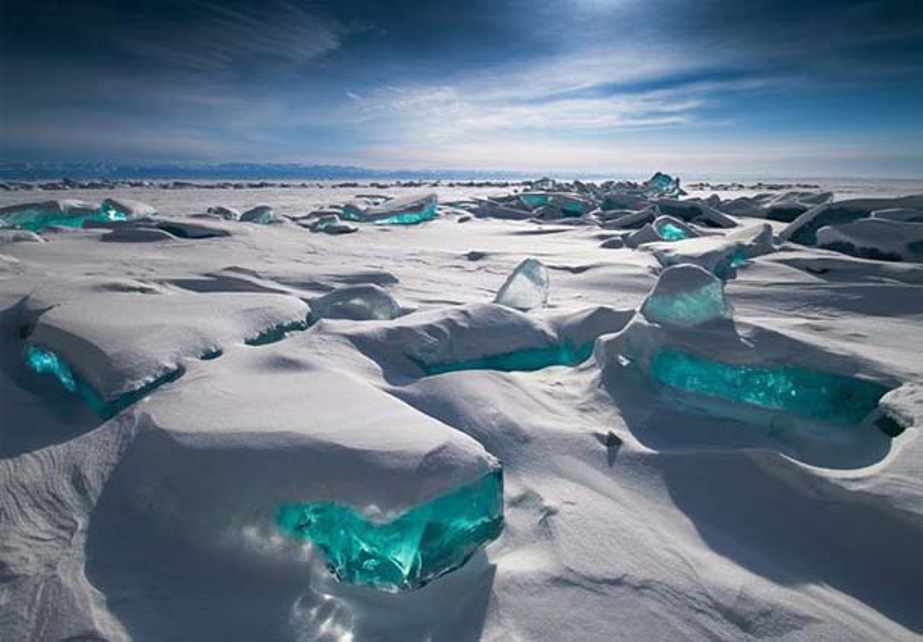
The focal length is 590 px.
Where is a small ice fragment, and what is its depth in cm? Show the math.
Location: (685, 298)
Edges: (641, 305), (723, 295)
Span in the image = sqrt((723 - 641)^2 + (305 - 295)^2) = 83 px
Actual span ≈ 36.2 cm
Depth = focal length * actual span / span in the image = 590 * 36.2 / 83 = 257.3 cm
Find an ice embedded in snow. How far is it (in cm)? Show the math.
Location: (153, 333)
Edges: (28, 345), (305, 308)
Span in the image = sqrt((305 - 28)^2 + (345 - 308)^2) = 279 px
Actual span ≈ 109.5 cm
Depth = focal length * actual span / span in the image = 590 * 109.5 / 279 = 231.6 cm
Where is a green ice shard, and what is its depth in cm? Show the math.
Location: (772, 388)
Edges: (653, 366), (876, 403)
Span in the image = sqrt((876 - 653)^2 + (403 - 366)^2) = 226 px
Actual span ≈ 87.1 cm
Depth = focal length * actual span / span in the image = 590 * 87.1 / 226 = 227.4 cm
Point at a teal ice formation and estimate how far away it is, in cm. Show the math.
Location: (402, 536)
Edges: (284, 532), (502, 523)
Span in the image = sqrt((502 - 284)^2 + (532 - 523)^2) = 218 px
Actual span ≈ 55.2 cm
Depth = focal length * actual span / span in the image = 590 * 55.2 / 218 = 149.4 cm
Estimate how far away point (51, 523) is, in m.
1.566
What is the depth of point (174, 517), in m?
1.535
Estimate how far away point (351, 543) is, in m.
1.488
